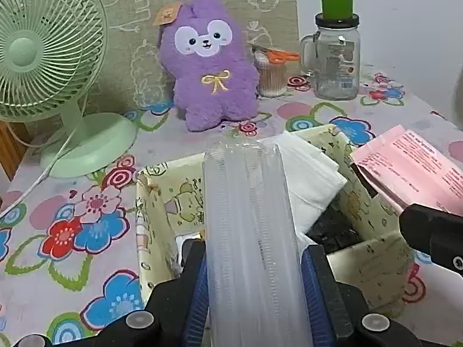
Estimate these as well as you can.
Give me the width of the purple plush toy, please. Answer: ~12.1 centimeters
Which is more close to camera, the round green plastic fan or the purple plush toy? Answer: The round green plastic fan
